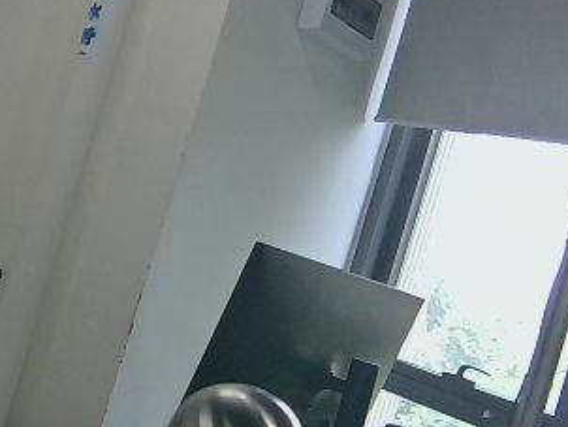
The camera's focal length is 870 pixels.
### In this picture, how far from the camera is the spot at pixel (85, 151), in m? Just the number.
2.61

### please estimate depth for the spot at pixel (170, 102)
Answer in m. Just the number.
2.47

### Now find how far the spot at pixel (85, 151) is from the spot at pixel (305, 79). Answer in m. Just the number.
0.72

### Can you tell how far the spot at pixel (166, 237) is from the camera, in m? Just the number.
2.42

### Any idea how far the spot at pixel (93, 19) is from the spot at pixel (283, 23), in m? Just the number.
0.57

### Give me the direct distance from the spot at pixel (166, 237) to the spot at pixel (170, 102). Answer in m. Just the number.
0.39

